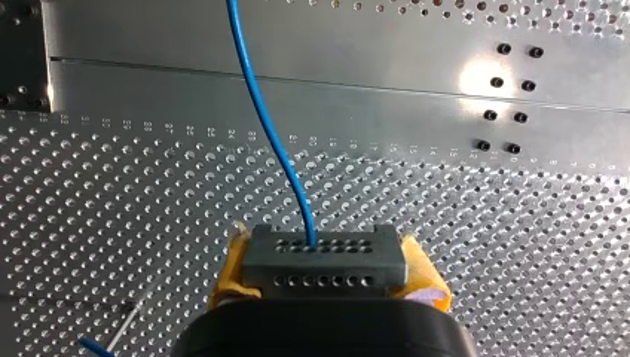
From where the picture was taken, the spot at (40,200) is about 17.9 in away.
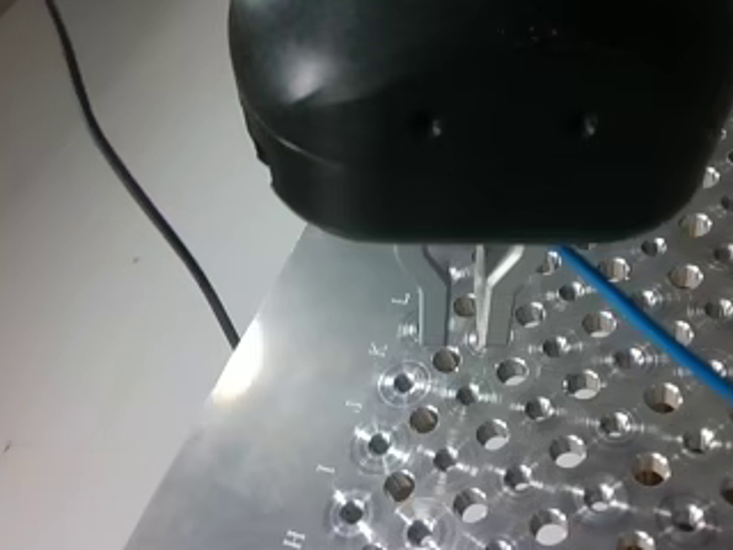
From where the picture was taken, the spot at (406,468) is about 7.4 in away.
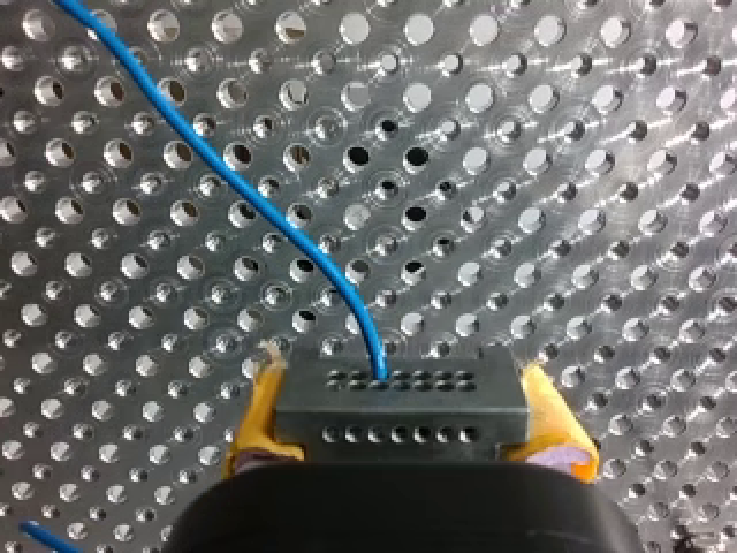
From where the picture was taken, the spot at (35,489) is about 11.5 in away.
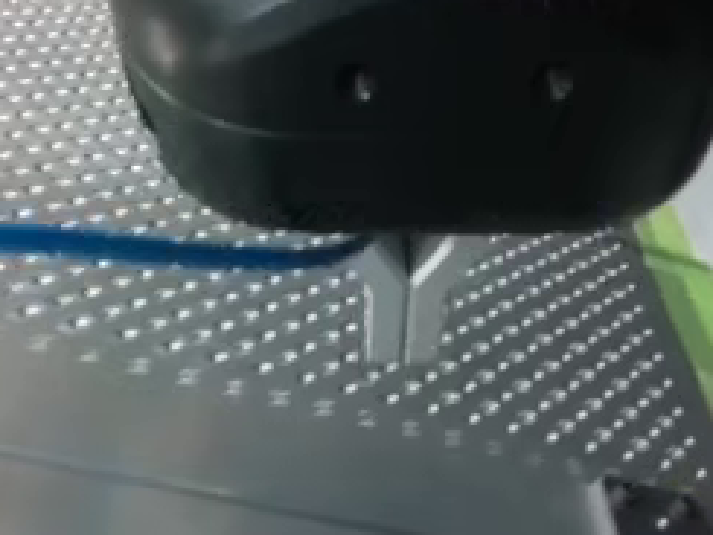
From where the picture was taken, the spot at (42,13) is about 21.7 in away.
